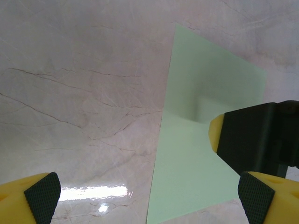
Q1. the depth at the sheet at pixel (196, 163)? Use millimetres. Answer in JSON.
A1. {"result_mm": 211}

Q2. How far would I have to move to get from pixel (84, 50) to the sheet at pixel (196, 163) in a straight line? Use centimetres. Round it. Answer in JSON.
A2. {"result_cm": 17}

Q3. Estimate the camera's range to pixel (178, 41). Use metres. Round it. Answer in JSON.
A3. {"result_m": 0.18}

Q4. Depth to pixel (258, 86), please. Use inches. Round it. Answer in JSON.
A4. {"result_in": 11}

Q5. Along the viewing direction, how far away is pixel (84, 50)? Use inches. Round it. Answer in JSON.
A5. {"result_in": 5}

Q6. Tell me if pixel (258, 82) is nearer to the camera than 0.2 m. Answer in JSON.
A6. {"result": false}

